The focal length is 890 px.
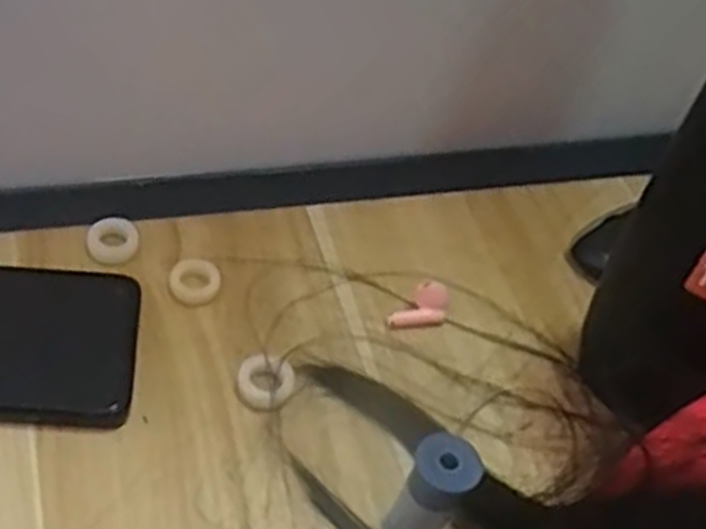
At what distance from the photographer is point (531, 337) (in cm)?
41.6

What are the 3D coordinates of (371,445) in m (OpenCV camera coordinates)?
(0.007, 0.072, 0.358)

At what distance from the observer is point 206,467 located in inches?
13.33

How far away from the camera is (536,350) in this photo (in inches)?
16.18

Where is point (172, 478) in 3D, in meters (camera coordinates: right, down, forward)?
(-0.069, 0.082, 0.332)

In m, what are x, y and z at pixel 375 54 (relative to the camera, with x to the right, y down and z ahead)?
(0.009, -0.104, 0.465)

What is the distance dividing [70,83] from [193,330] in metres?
0.118

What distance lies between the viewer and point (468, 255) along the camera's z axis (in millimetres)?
443

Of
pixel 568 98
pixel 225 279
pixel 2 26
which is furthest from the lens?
pixel 568 98

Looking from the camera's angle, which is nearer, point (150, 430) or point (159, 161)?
point (150, 430)

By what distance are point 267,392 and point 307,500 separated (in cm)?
4.8

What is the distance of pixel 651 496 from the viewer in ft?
0.895

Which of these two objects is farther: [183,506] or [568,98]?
[568,98]

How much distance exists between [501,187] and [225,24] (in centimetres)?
16.8

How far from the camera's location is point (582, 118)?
1.653 ft

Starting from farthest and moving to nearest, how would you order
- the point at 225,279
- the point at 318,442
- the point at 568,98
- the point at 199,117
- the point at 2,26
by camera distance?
the point at 568,98
the point at 199,117
the point at 225,279
the point at 318,442
the point at 2,26

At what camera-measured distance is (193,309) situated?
38.6 cm

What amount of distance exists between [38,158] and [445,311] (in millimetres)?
201

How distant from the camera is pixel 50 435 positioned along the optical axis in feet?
1.090

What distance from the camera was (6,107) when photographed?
36.9 centimetres

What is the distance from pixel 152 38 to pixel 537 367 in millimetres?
218

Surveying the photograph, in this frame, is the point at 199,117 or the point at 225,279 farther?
the point at 199,117
